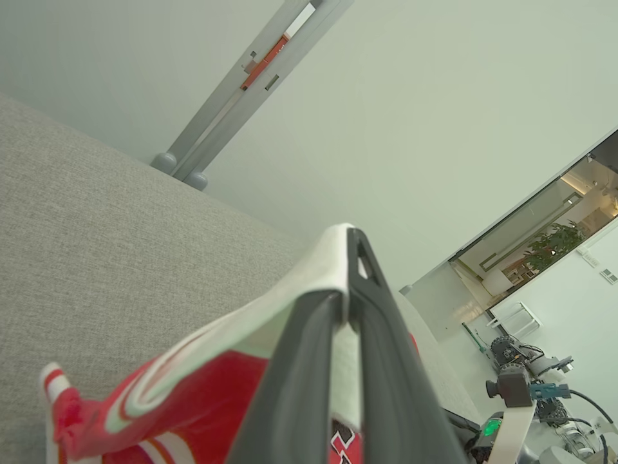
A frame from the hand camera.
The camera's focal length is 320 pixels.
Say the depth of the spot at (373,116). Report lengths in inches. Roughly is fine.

28 inches

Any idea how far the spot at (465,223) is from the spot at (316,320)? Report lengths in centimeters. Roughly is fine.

117 centimeters

